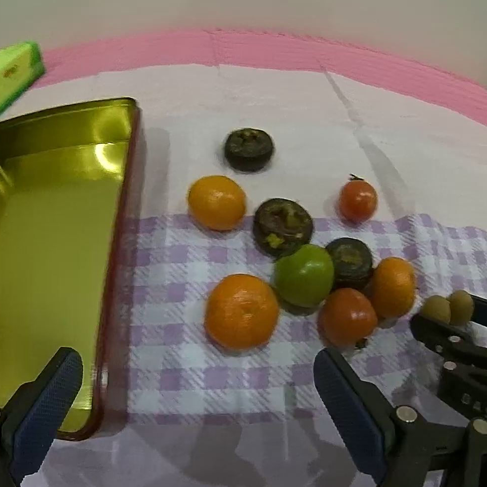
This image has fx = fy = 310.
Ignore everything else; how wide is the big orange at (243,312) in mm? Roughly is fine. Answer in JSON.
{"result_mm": 38}
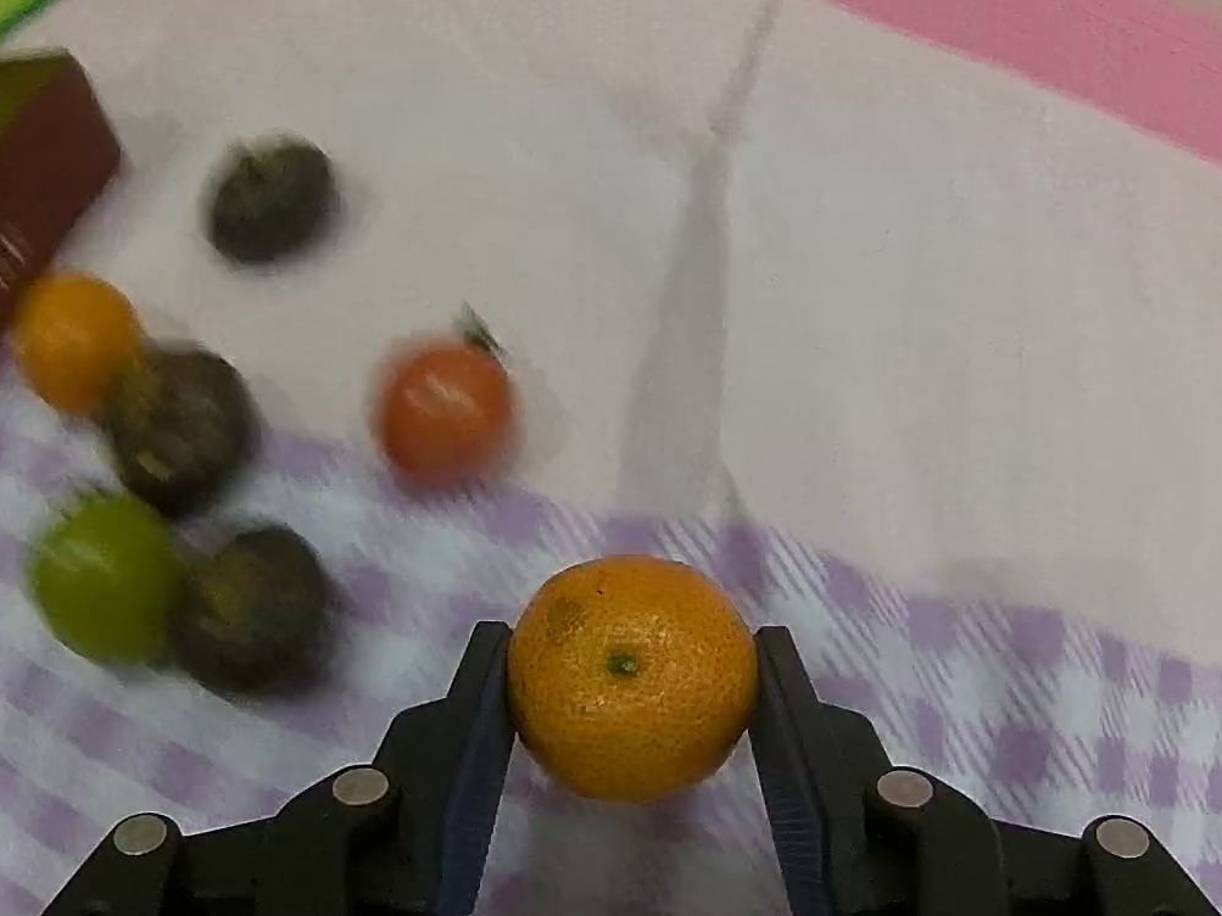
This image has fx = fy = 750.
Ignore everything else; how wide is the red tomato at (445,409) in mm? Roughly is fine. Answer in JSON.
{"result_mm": 31}
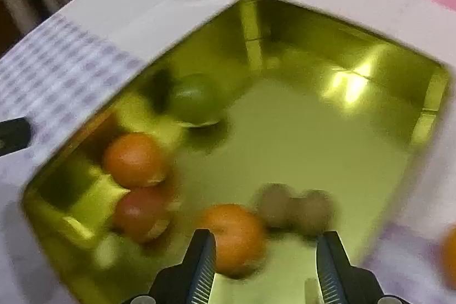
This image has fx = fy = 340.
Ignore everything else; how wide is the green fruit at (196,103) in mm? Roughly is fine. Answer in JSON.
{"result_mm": 38}
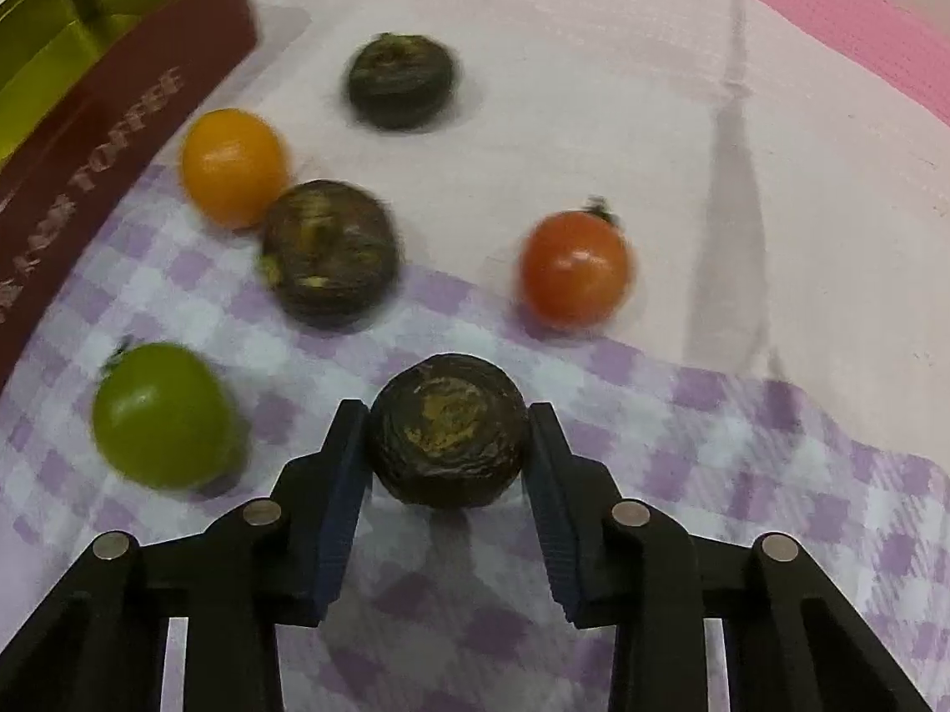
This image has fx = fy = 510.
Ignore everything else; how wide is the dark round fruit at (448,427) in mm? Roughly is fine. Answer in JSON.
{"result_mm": 35}
